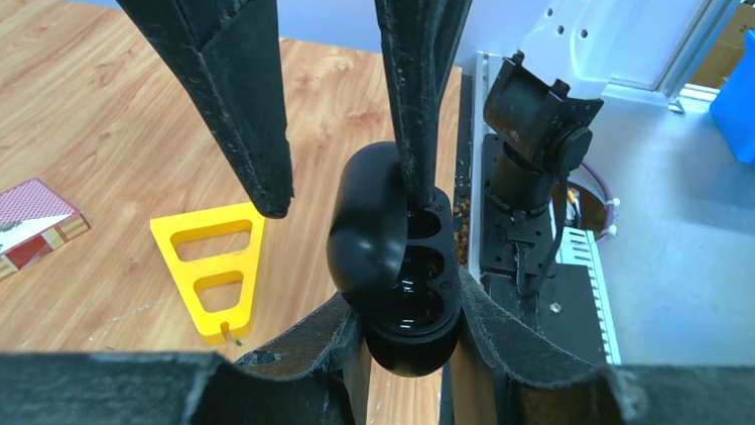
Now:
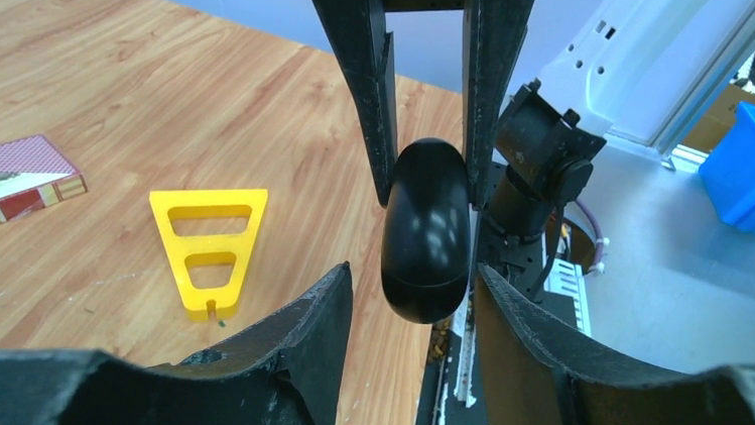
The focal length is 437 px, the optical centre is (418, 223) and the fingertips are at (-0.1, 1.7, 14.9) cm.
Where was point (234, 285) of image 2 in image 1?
[244, 303]
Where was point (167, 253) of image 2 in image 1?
[176, 281]
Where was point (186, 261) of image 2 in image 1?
[195, 286]
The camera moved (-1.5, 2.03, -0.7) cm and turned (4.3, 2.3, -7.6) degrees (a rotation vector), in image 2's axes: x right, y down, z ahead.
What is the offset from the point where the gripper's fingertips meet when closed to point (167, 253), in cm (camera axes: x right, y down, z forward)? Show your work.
Match in image 1: (176, 281)
Lens distortion: small
Corrected for the turn = (176, 281) rotated by (-4.3, -2.3, 7.6) degrees = (142, 281)
Shift in y = 281 − 253 = 28 px
Pixels from centre = 281 − 223 = 58 px
Depth = (focal length × move down − pixels from centre × move ahead) / shift = (437 × 2.03 − 58 × (-0.7)) / 28 = (887.11 − (-40.6)) / 28 = 927.71 / 28 = 33.1 cm
Right of the camera = (x − centre x) × depth / focal length = (167 − 418) × 33.1 / 437 = -19.0 cm
Down from the camera = (y − centre y) × depth / focal length = (253 − 223) × 33.1 / 437 = 2.3 cm
From the fingertips = (right, down, depth) − fingertips = (-19.0, 2.3, 33.1) − (-0.1, 1.7, 14.9) = (-18.9, 0.6, 18.2) cm
Between the fingers? no
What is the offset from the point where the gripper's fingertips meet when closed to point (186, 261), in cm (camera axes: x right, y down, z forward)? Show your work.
Match in image 1: (195, 286)
Lens distortion: small
Corrected for the turn = (195, 286) rotated by (-4.3, -2.3, 7.6) degrees = (161, 289)
Shift in y = 289 − 261 = 28 px
Pixels from centre = 289 − 223 = 66 px
Depth = (focal length × move down − pixels from centre × move ahead) / shift = (437 × 2.03 − 66 × (-0.7)) / 28 = (887.11 − (-46.2)) / 28 = 933.31 / 28 = 33.3 cm
Right of the camera ≈ -17.8 cm
Down from the camera ≈ 3.0 cm
From the fingertips = (right, down, depth) − fingertips = (-17.8, 3.0, 33.3) − (-0.1, 1.7, 14.9) = (-17.7, 1.3, 18.4) cm
Between the fingers? no
